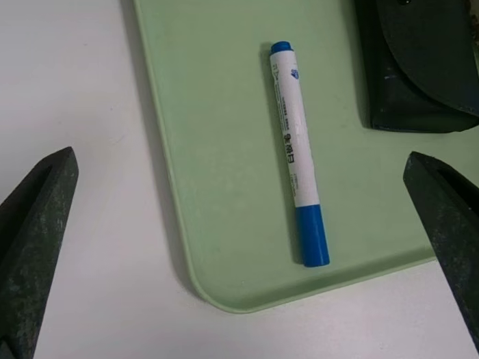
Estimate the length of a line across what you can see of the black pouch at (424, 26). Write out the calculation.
Actual size ≈ 7.1 cm
Opposite edges: (360, 35), (469, 20)
Size in pixels = √((469 − 360)² + (35 − 20)²) = 110 px
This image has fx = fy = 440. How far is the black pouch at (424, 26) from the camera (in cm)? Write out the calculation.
Distance from the camera = focal length × actual size ÷ size in pixels = 440 × 7.1 ÷ 110 = 28.4 cm
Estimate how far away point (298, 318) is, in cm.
28.1
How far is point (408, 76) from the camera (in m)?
0.284
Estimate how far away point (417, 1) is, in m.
0.287
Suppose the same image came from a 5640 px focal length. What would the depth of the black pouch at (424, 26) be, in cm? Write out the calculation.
Distance from the camera = focal length × actual size ÷ size in pixels = 5640 × 7.1 ÷ 110 = 364.0 cm
